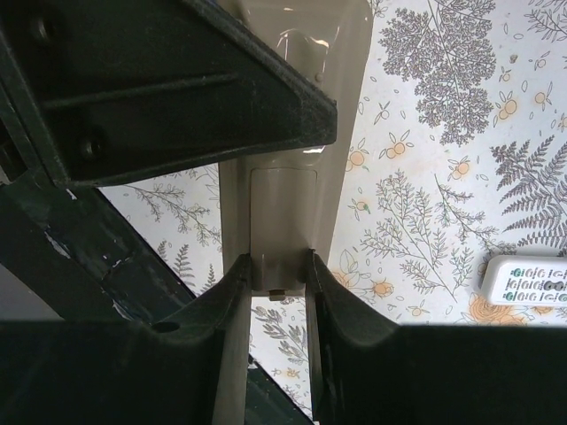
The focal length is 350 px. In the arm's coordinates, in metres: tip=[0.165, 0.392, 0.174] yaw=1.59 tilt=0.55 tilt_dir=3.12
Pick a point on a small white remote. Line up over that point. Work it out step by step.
Small white remote: at (516, 279)
Going straight down, the gripper lands at: (280, 261)
Offset right in the picture ≈ 0.219 m
Offset up in the picture ≈ -0.090 m
Picture right, in the arm's axes = (cos(yaw), sin(yaw)) = (cos(1.59), sin(1.59)) = (-0.019, 1.000)
Picture up, in the arm's axes = (-sin(yaw), cos(yaw)) = (-1.000, -0.019)
Move = offset right * picture right + offset up * picture up = 0.219 * (-0.019, 1.000) + (-0.090) * (-1.000, -0.019) = (0.086, 0.221) m
Target = tip + move = (0.165, 0.392) + (0.086, 0.221) = (0.251, 0.613) m
Length of the move = sqrt(0.086^2 + 0.221^2) = 0.237 m
Already lined up (within 0.02 m)? 0.237 >= 0.02, so no
